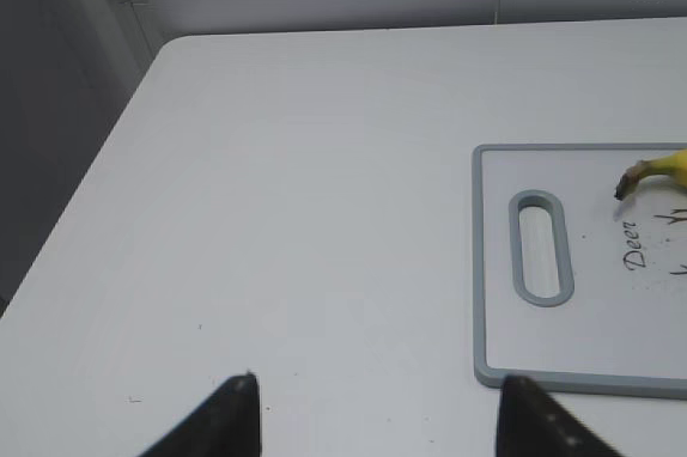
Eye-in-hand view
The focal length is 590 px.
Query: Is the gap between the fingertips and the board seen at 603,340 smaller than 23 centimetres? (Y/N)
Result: N
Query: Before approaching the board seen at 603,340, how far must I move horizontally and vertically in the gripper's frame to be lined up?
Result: right: 14.7 centimetres, down: 10.7 centimetres
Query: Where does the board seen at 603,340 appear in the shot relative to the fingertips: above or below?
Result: above
